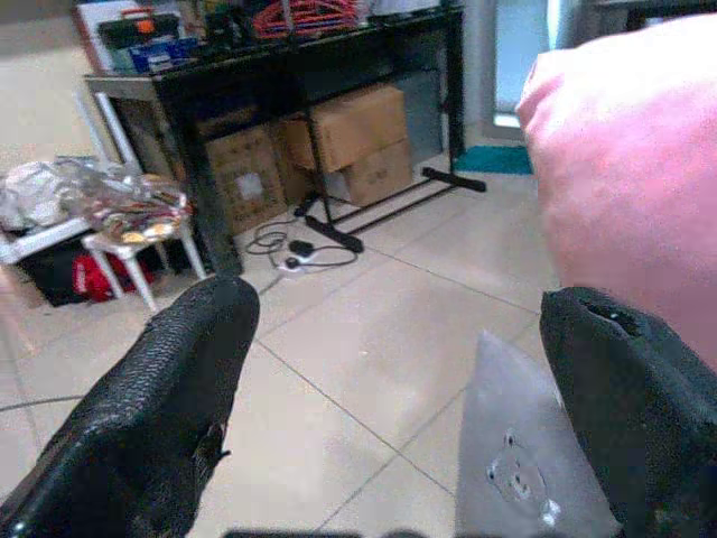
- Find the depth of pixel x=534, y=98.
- Roughly 13.0 inches.
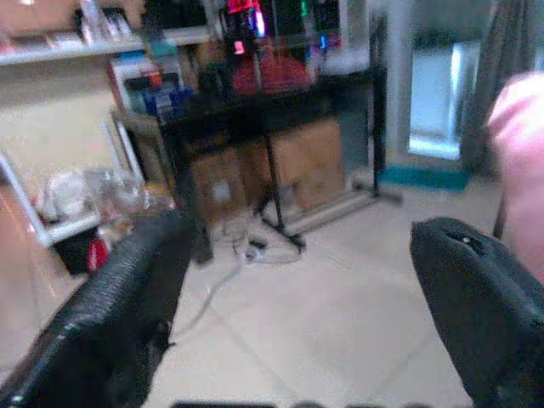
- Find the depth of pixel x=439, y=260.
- Roughly 3.4 inches.
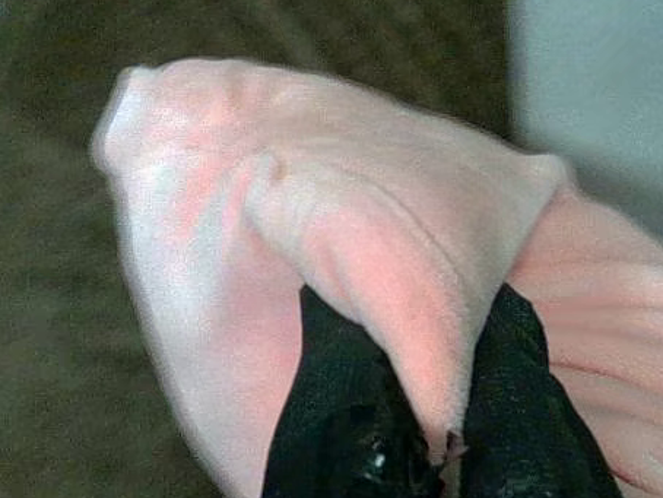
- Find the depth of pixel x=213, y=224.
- Roughly 5.0 inches.
